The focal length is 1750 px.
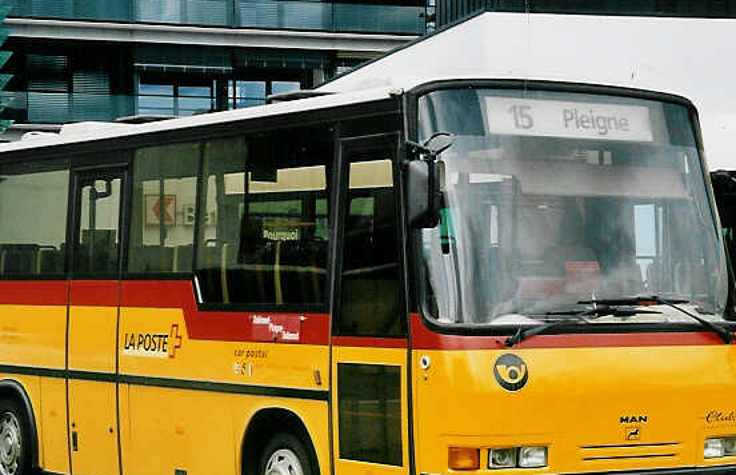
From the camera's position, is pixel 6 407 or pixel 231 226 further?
pixel 6 407

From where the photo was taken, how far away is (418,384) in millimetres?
10085

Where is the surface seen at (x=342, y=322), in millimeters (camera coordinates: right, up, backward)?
(-162, -529, -10912)

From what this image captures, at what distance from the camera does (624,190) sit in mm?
10669

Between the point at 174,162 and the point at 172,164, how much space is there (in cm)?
3

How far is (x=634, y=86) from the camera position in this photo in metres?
11.1

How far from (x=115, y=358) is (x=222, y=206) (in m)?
1.92

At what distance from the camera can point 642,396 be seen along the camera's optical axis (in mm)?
10288

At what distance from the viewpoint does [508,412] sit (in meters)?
9.88

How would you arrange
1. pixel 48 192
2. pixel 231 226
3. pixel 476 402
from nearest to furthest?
pixel 476 402 → pixel 231 226 → pixel 48 192

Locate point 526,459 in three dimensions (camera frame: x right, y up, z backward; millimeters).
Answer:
(903, -1268, -9939)

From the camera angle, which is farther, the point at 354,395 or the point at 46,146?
the point at 46,146

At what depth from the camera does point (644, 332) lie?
34.1 feet

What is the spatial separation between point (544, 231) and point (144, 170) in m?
4.32

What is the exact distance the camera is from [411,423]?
10126mm

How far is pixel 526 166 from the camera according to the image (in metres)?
10.4

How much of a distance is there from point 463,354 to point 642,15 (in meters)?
27.3

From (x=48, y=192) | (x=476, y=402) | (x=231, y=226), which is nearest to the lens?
(x=476, y=402)

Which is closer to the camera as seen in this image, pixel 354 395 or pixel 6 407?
pixel 354 395

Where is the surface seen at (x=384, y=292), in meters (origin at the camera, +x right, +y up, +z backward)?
(0.10, -0.33, -10.49)

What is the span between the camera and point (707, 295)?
35.4 ft

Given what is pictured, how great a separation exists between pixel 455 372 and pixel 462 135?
1460mm

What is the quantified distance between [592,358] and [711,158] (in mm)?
5446
